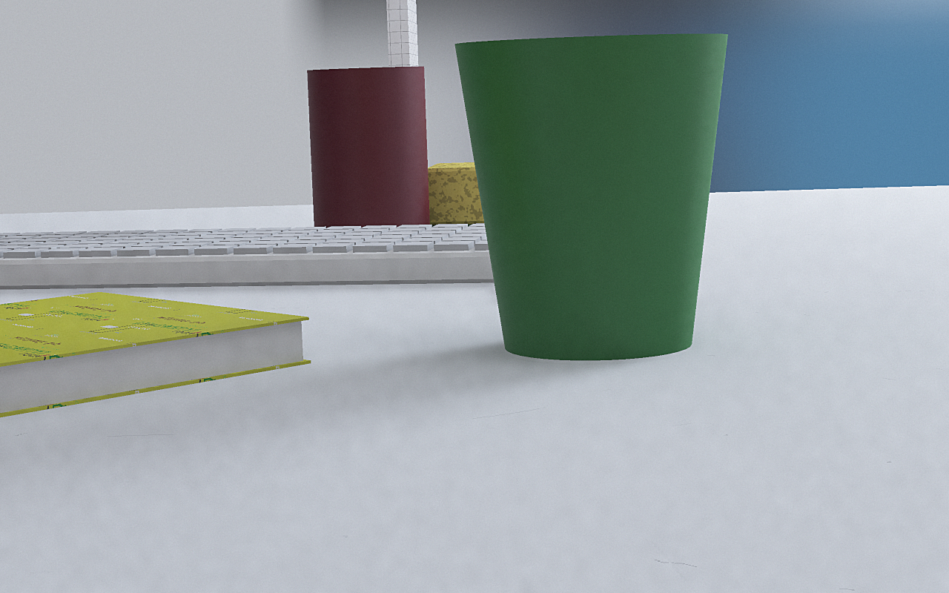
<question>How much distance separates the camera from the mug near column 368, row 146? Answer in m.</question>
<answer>0.959 m</answer>
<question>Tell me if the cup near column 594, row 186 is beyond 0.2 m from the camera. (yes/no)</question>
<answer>yes</answer>
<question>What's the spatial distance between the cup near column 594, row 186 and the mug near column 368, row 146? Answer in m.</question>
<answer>0.438 m</answer>
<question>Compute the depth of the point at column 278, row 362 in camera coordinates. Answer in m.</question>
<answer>0.556 m</answer>
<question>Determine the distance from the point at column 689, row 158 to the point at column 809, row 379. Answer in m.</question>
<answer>0.086 m</answer>
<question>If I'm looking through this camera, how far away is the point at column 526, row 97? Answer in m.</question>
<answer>0.535 m</answer>
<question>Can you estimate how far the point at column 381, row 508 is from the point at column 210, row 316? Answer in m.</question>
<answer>0.216 m</answer>
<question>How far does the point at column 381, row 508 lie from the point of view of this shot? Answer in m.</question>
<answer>0.367 m</answer>
